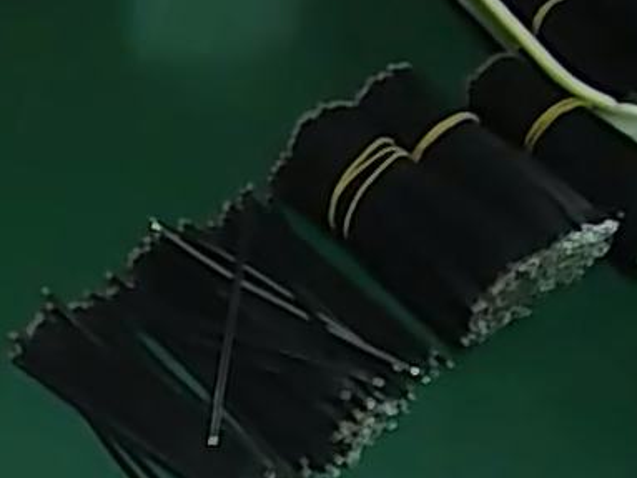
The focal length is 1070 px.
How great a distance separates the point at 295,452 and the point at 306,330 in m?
0.043

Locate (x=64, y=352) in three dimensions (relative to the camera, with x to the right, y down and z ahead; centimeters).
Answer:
(-8.2, 3.6, 33.7)

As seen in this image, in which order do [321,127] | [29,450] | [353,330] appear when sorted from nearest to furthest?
1. [29,450]
2. [353,330]
3. [321,127]

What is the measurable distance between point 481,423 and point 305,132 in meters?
0.125

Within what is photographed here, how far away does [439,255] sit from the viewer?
376 millimetres

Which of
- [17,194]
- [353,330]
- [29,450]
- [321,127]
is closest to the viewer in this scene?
[29,450]

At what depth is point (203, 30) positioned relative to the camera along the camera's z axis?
0.594 meters

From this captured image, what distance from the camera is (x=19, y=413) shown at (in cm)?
32.3

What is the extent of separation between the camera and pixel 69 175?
733 millimetres

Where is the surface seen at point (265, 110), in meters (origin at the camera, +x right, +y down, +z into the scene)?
(-0.033, -0.078, 0.654)

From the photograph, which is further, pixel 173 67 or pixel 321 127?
pixel 173 67

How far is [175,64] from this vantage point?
24.74 inches

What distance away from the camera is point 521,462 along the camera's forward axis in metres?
0.335

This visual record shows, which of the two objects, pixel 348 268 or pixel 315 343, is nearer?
pixel 315 343

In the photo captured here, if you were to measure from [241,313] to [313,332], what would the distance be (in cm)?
2.4

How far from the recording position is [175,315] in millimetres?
348

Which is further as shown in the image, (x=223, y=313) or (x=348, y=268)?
(x=348, y=268)

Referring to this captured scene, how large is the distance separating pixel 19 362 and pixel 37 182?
428 millimetres

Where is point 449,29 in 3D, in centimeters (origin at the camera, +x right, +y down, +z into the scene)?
(6.9, -11.0, 57.4)

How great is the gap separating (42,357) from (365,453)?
0.106m

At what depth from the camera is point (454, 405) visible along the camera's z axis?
346 millimetres

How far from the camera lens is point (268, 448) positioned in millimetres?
318

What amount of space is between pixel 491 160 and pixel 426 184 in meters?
0.029
